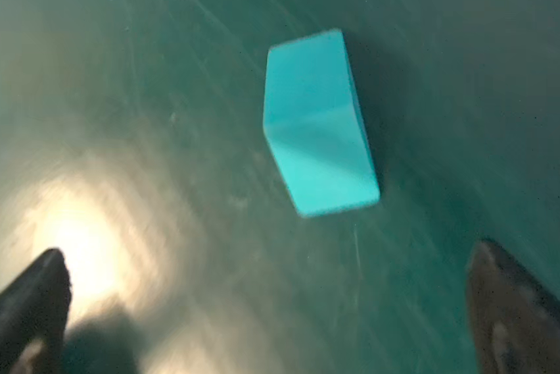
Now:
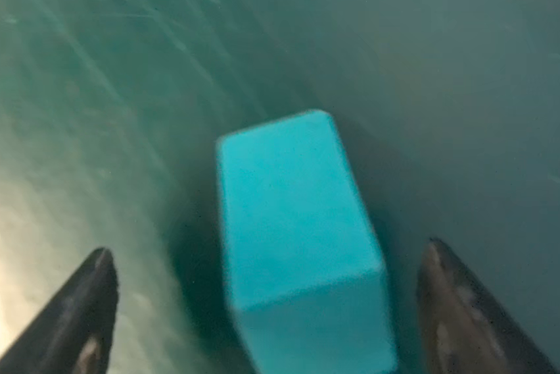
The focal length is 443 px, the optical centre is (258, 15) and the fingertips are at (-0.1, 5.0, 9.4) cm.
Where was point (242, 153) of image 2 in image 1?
[281, 55]
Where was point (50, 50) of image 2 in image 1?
[182, 8]
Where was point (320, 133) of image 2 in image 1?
[334, 41]
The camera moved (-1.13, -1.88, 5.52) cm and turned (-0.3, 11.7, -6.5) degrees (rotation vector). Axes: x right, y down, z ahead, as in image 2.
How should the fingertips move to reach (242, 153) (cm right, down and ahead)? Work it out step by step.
In image 1: (281, 55)
Lens distortion: small
Without the rotation = (281, 55) rotated by (0.3, -11.7, 6.5) degrees = (186, 50)
Disparity in y = 50 - 153 = -103 px
Pixels from centre = 50 - 15 = 35 px
Depth = (focal length * move down - pixels from centre * move ahead) / disparity = (443 * (-1.88) - 35 * 5.52) / (-103) = (-832.84 - 193.2) / (-103) = -1026.04 / (-103) = 10.0 cm
Right of the camera ≈ -0.4 cm
Down from the camera ≈ 2.9 cm
From the fingertips = (right, down, depth) - fingertips = (-0.4, 2.9, 10.0) - (-0.1, 5.0, 9.4) = (-0.3, -2.1, 0.6) cm
Is that point where the fingertips would close? maybe
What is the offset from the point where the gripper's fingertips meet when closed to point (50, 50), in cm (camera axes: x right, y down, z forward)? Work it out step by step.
In image 1: (182, 8)
Lens distortion: small
Without the rotation = (182, 8) rotated by (0.3, -11.7, 6.5) degrees = (86, -9)
Disparity in y = -9 - 50 = -59 px
Pixels from centre = -9 - 15 = -24 px
Depth = (focal length * move down - pixels from centre * move ahead) / disparity = (443 * (-1.88) - (-24) * 5.52) / (-59) = (-832.84 - (-132.48)) / (-59) = -700.36 / (-59) = 11.9 cm
Right of the camera = (x - centre x) * depth / focal length = (50 - 258) * 11.9 / 443 = -5.6 cm
Down from the camera = (y - centre y) * depth / focal length = (50 - 15) * 11.9 / 443 = 0.9 cm
From the fingertips = (right, down, depth) - fingertips = (-5.6, 0.9, 11.9) - (-0.1, 5.0, 9.4) = (-5.5, -4.1, 2.5) cm
Is that point where the fingertips would close? no
